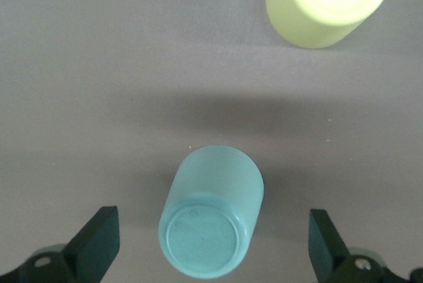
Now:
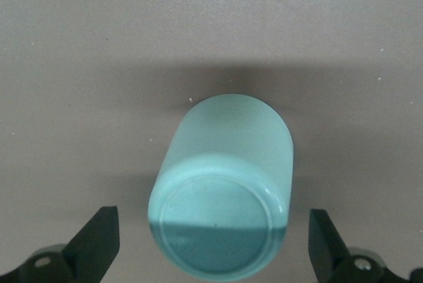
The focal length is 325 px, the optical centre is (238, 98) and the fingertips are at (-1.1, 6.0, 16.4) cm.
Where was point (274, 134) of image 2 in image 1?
[248, 178]
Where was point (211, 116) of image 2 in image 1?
[204, 162]
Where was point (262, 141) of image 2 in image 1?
[238, 184]
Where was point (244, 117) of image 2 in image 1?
[227, 165]
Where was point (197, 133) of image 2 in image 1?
[193, 174]
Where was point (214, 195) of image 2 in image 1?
[203, 219]
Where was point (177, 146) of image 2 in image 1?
[179, 181]
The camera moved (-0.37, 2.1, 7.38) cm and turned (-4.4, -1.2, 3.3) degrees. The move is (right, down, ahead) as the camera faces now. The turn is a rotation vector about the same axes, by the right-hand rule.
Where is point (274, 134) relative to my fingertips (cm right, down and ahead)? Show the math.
Same point in image 1: (248, 178)
Lens distortion: small
Corrected for the turn = (248, 178) rotated by (4.4, 1.2, -3.3) degrees = (258, 151)
Disparity in y = 151 - 134 = 17 px
Pixels from centre = 151 - 98 = 53 px
Depth = (focal length * move down - pixels from centre * move ahead) / disparity = (325 * 2.1 - 53 * 7.38) / 17 = (682.5 - 391.14) / 17 = 291.36 / 17 = 17.1 cm
Right of the camera = (x - centre x) * depth / focal length = (274 - 238) * 17.1 / 325 = 1.9 cm
Down from the camera = (y - centre y) * depth / focal length = (134 - 98) * 17.1 / 325 = 1.9 cm
From the fingertips = (right, down, depth) - fingertips = (1.9, 1.9, 17.1) - (-1.1, 6.0, 16.4) = (3.0, -4.1, 0.7) cm
Between the fingers? no
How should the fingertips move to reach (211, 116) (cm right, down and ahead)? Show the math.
Same point in image 1: (204, 162)
Lens distortion: small
Corrected for the turn = (204, 162) rotated by (4.4, 1.2, -3.3) degrees = (214, 138)
Disparity in y = 138 - 116 = 22 px
Pixels from centre = 138 - 98 = 40 px
Depth = (focal length * move down - pixels from centre * move ahead) / disparity = (325 * 2.1 - 40 * 7.38) / 22 = (682.5 - 295.2) / 22 = 387.3 / 22 = 17.6 cm
Right of the camera = (x - centre x) * depth / focal length = (211 - 238) * 17.6 / 325 = -1.5 cm
Down from the camera = (y - centre y) * depth / focal length = (116 - 98) * 17.6 / 325 = 1.0 cm
From the fingertips = (right, down, depth) - fingertips = (-1.5, 1.0, 17.6) - (-1.1, 6.0, 16.4) = (-0.4, -5.0, 1.2) cm
Between the fingers? no
